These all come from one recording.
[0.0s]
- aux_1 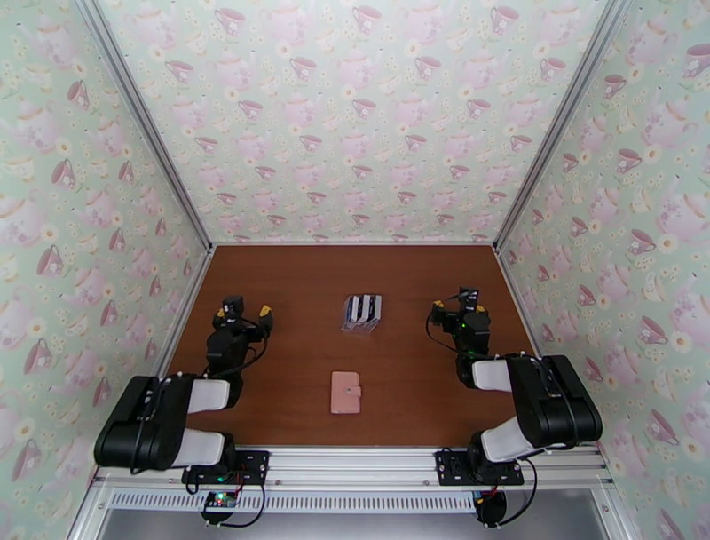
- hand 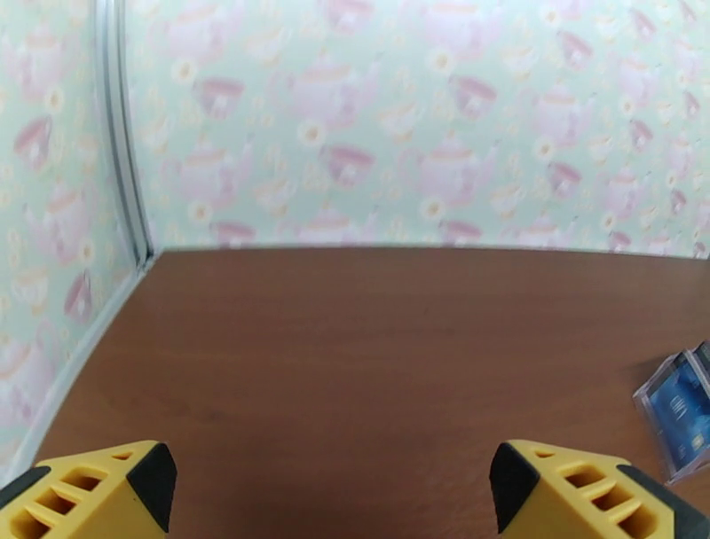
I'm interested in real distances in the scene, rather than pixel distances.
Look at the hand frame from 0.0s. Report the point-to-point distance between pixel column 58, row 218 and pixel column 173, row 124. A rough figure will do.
Around 18cm, point to point.

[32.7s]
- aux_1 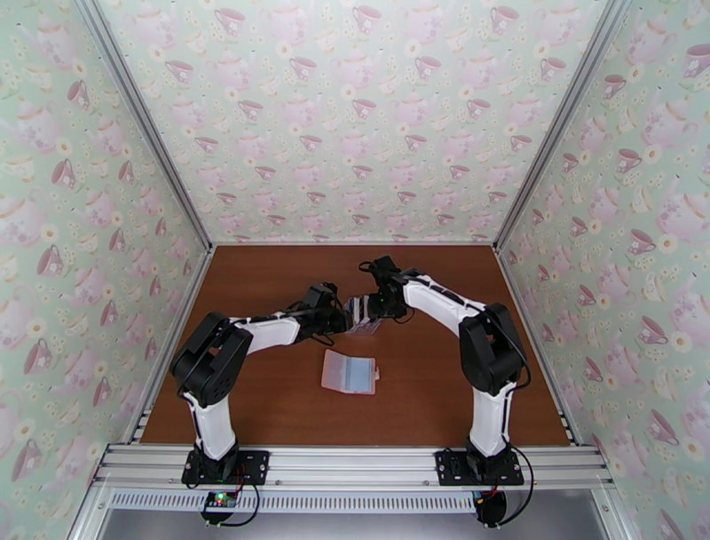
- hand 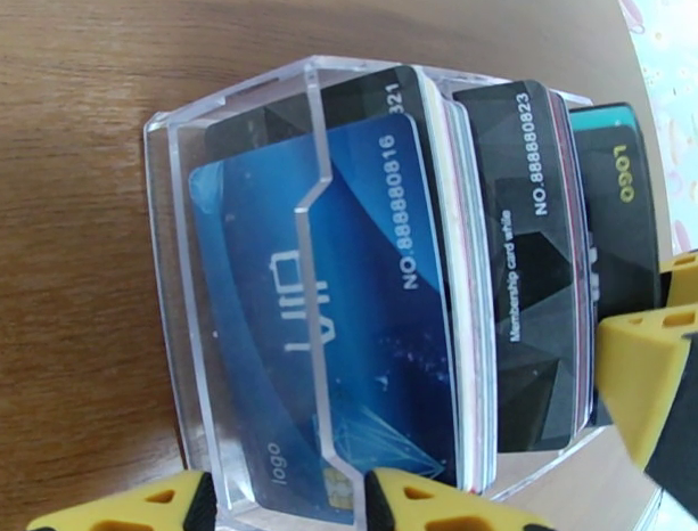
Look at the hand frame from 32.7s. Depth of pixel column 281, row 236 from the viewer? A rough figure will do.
9cm.

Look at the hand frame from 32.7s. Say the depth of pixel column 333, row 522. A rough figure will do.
Roughly 9cm.

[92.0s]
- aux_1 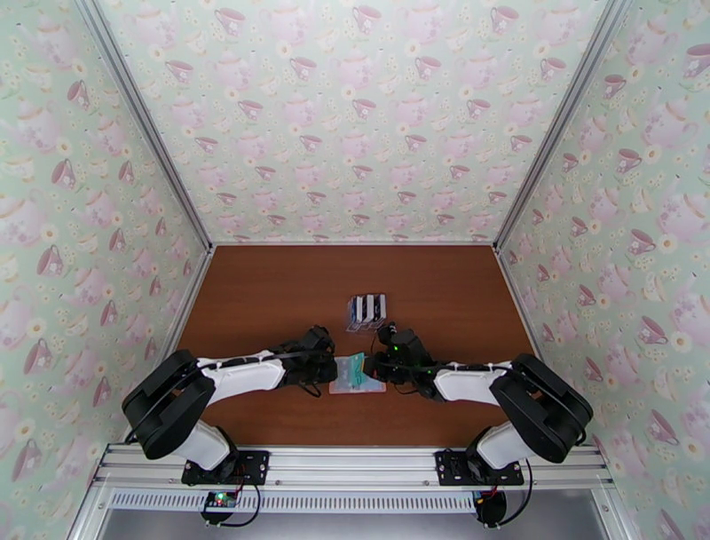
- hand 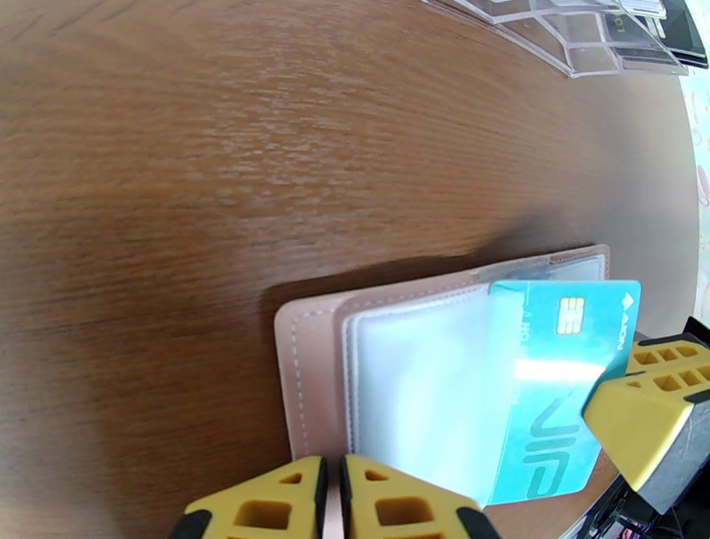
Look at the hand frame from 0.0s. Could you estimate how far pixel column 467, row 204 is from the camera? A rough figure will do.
It's roughly 46cm from the lens.

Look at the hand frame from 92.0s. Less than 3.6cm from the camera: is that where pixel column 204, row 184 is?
no

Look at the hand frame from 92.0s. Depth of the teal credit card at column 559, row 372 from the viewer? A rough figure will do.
9cm.

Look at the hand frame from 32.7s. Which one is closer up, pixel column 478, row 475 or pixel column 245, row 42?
Pixel column 478, row 475 is closer to the camera.

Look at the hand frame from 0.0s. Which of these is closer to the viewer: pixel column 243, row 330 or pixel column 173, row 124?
Pixel column 243, row 330.

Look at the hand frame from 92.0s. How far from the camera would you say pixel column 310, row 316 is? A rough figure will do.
Its depth is about 8cm.

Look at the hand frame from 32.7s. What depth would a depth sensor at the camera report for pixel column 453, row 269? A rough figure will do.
The camera is 8cm from pixel column 453, row 269.

